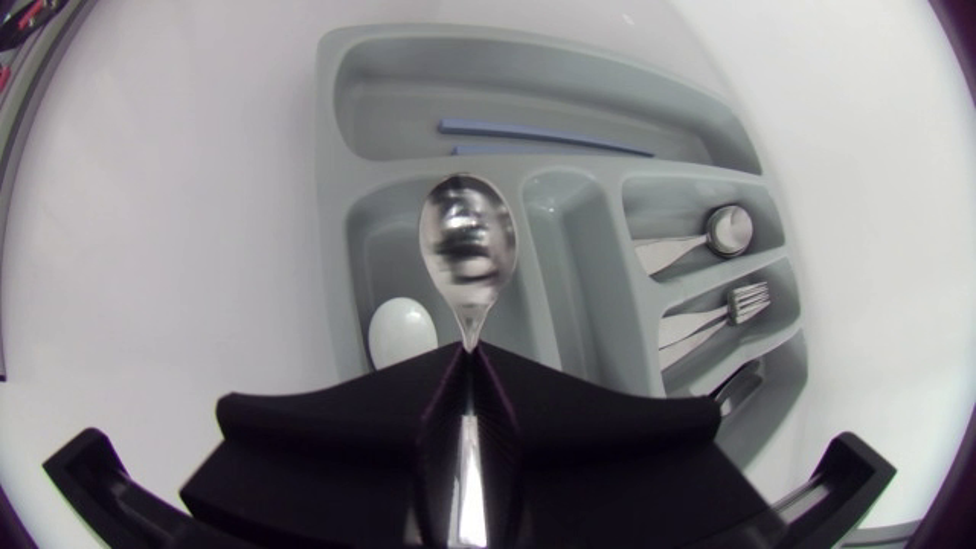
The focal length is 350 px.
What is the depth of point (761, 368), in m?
0.233
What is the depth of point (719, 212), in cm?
23.7
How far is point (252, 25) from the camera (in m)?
0.150
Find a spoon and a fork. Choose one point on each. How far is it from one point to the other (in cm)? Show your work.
Spoon: at (468, 246), depth ≈ 9.2 cm
Fork: at (751, 305), depth ≈ 22.9 cm
Gap across the image ≈ 24.7 cm
Depth gap = 22.9 - 9.2 = 13.7 cm
Total distance = sqrt(gap across the image^2 + depth gap^2) = sqrt(24.7^2 + 13.7^2) = 28.2 cm
